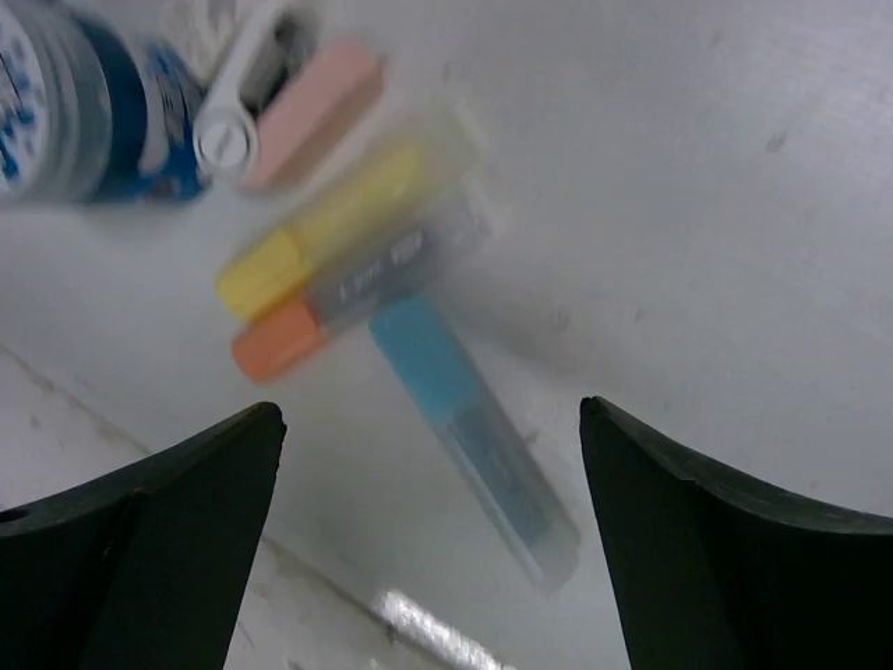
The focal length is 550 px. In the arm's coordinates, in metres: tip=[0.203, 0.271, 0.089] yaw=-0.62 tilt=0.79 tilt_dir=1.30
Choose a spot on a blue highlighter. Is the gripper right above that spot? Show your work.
Blue highlighter: at (466, 440)
Going straight down, the gripper lands at: (485, 369)
Offset right in the image ~ -0.004 m
Offset up in the image ~ -0.022 m
Image right, in the arm's axes = (cos(yaw), sin(yaw)) = (cos(-0.62), sin(-0.62)) = (0.814, -0.581)
Image up, in the arm's axes = (-sin(yaw), cos(yaw)) = (0.581, 0.814)
Move = offset right * image right + offset up * image up = -0.004 * (0.814, -0.581) + (-0.022) * (0.581, 0.814) = (-0.016, -0.016) m
New position = tip + move = (0.203, 0.271) + (-0.016, -0.016) = (0.187, 0.255) m
Distance to move = sqrt((-0.016)**2 + (-0.016)**2) = 0.023 m
Lined up (within 0.02 m)? 0.023 >= 0.02, so no
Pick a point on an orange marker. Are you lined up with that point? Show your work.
Orange marker: at (279, 341)
Going straight down, the gripper lands at: (485, 369)
Offset right in the image ~ -0.076 m
Offset up in the image ~ 0.011 m
Image right, in the arm's axes = (cos(yaw), sin(yaw)) = (cos(-0.62), sin(-0.62)) = (0.814, -0.581)
Image up, in the arm's axes = (-sin(yaw), cos(yaw)) = (0.581, 0.814)
Move = offset right * image right + offset up * image up = -0.076 * (0.814, -0.581) + 0.011 * (0.581, 0.814) = (-0.055, 0.053) m
New position = tip + move = (0.203, 0.271) + (-0.055, 0.053) = (0.148, 0.324) m
Distance to move = sqrt((-0.055)**2 + 0.053**2) = 0.076 m
Lined up (within 0.02 m)? 0.076 >= 0.02, so no
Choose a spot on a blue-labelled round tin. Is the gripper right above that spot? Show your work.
Blue-labelled round tin: at (63, 105)
Going straight down, the gripper lands at: (485, 369)
Offset right in the image ~ -0.103 m
Offset up in the image ~ 0.085 m
Image right, in the arm's axes = (cos(yaw), sin(yaw)) = (cos(-0.62), sin(-0.62)) = (0.814, -0.581)
Image up, in the arm's axes = (-sin(yaw), cos(yaw)) = (0.581, 0.814)
Move = offset right * image right + offset up * image up = -0.103 * (0.814, -0.581) + 0.085 * (0.581, 0.814) = (-0.034, 0.129) m
New position = tip + move = (0.203, 0.271) + (-0.034, 0.129) = (0.169, 0.400) m
Distance to move = sqrt((-0.034)**2 + 0.129**2) = 0.133 m
Lined up (within 0.02 m)? 0.133 >= 0.02, so no
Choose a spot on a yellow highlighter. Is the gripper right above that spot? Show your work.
Yellow highlighter: at (328, 224)
Going straight down, the gripper lands at: (485, 369)
Offset right in the image ~ -0.053 m
Offset up in the image ~ 0.053 m
Image right, in the arm's axes = (cos(yaw), sin(yaw)) = (cos(-0.62), sin(-0.62)) = (0.814, -0.581)
Image up, in the arm's axes = (-sin(yaw), cos(yaw)) = (0.581, 0.814)
Move = offset right * image right + offset up * image up = -0.053 * (0.814, -0.581) + 0.053 * (0.581, 0.814) = (-0.012, 0.074) m
New position = tip + move = (0.203, 0.271) + (-0.012, 0.074) = (0.191, 0.345) m
Distance to move = sqrt((-0.012)**2 + 0.074**2) = 0.075 m
Lined up (within 0.02 m)? 0.075 >= 0.02, so no
